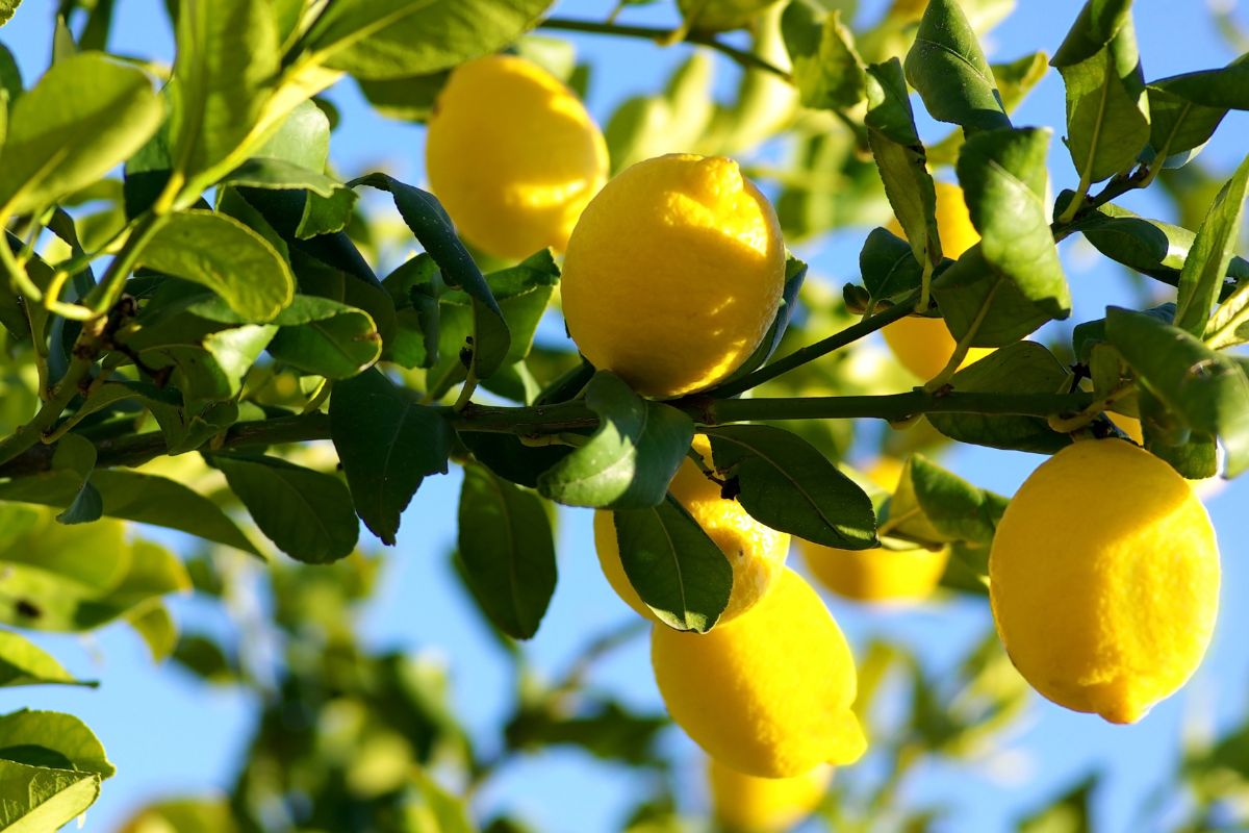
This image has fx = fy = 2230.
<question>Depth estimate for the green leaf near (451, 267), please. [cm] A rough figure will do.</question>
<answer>Maybe 63 cm.</answer>
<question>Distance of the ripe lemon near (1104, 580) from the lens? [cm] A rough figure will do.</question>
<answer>It's 61 cm away.</answer>
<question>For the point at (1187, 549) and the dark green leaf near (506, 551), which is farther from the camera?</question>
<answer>The dark green leaf near (506, 551) is further away.</answer>
